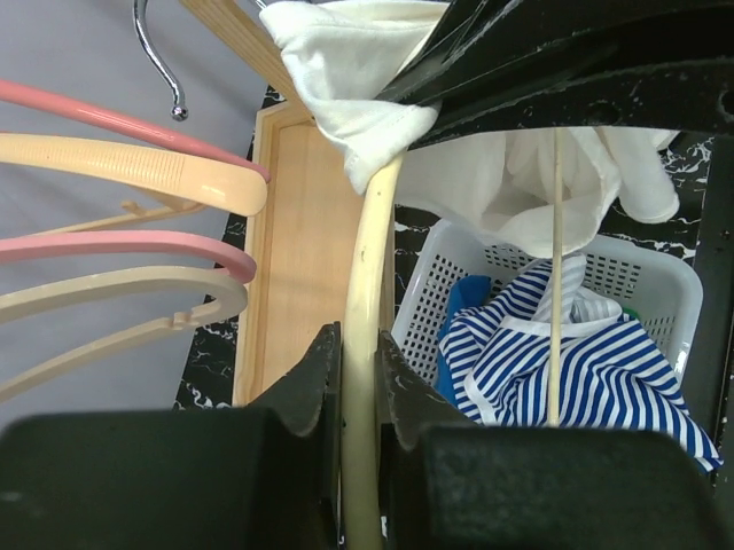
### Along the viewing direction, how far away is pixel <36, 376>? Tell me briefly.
Pixel <36, 376> lies at roughly 13.3 inches from the camera.

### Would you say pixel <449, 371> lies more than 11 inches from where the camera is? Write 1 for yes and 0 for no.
1

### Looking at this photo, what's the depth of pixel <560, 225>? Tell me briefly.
From where the picture was taken, pixel <560, 225> is about 9.2 inches away.

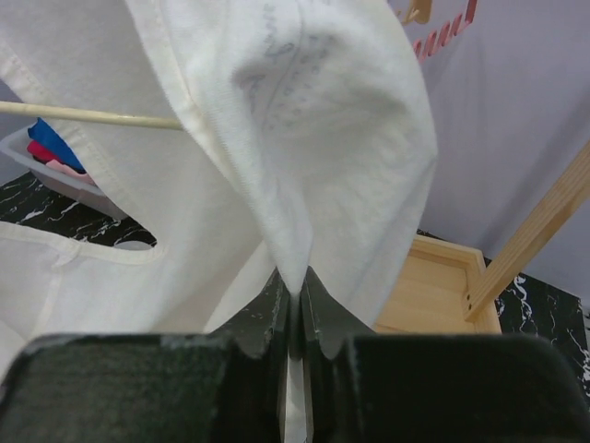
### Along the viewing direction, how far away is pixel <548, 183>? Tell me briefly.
Pixel <548, 183> lies at roughly 24.2 inches from the camera.

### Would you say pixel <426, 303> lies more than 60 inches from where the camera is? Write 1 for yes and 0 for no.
0

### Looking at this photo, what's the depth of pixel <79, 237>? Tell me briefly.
From where the picture was taken, pixel <79, 237> is about 24.9 inches away.

